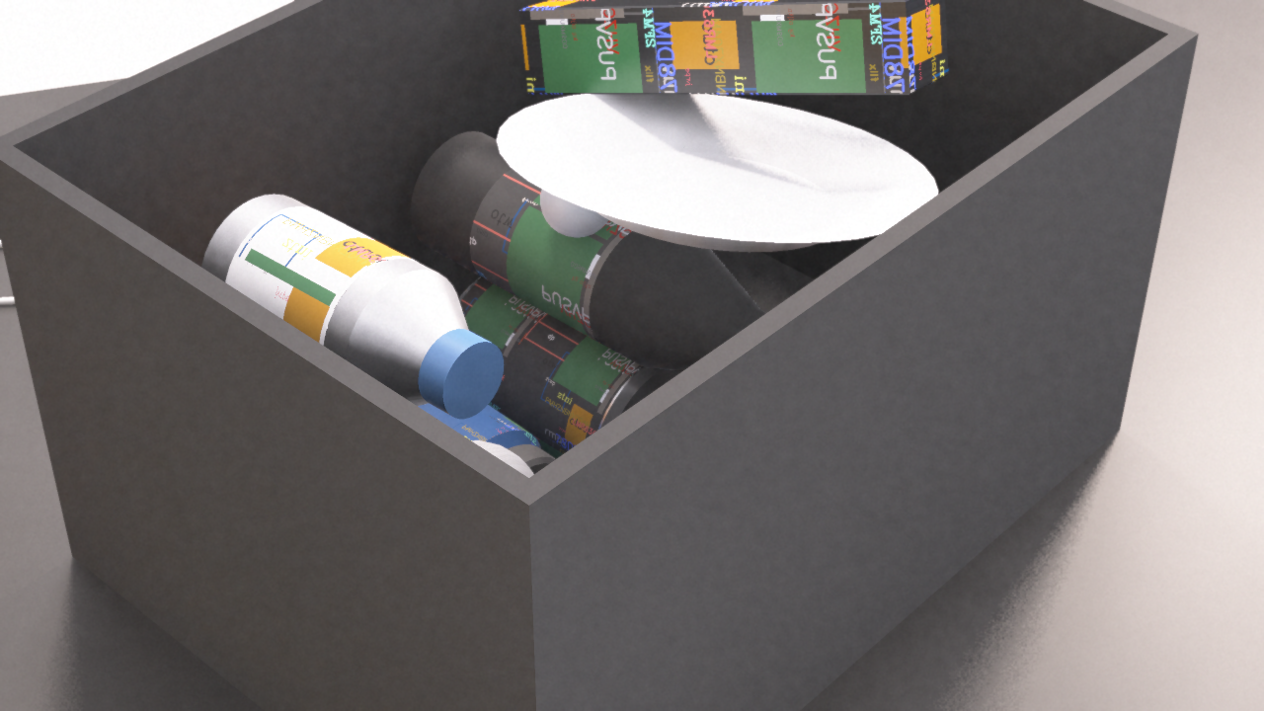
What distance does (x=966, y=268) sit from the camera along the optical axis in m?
0.808

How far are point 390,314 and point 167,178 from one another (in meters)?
0.179

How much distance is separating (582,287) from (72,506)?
244 millimetres

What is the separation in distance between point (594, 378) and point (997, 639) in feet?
0.691

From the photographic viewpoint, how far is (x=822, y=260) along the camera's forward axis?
1094 millimetres

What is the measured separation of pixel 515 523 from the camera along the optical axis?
658 millimetres

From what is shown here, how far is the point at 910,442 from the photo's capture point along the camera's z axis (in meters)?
0.840

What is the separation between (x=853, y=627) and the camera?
2.878 feet

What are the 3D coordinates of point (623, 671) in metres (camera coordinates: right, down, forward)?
(-0.003, 0.113, 0.741)

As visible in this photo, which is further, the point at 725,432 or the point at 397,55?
the point at 397,55

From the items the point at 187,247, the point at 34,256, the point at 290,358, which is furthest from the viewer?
the point at 187,247

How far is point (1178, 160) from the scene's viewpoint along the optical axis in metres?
1.203

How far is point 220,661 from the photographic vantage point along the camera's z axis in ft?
2.885

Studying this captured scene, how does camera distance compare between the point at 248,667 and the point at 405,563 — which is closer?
the point at 405,563

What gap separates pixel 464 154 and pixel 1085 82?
28.1cm

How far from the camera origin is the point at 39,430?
1.011 m

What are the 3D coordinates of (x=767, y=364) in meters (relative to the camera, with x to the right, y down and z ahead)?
(0.047, 0.003, 0.723)
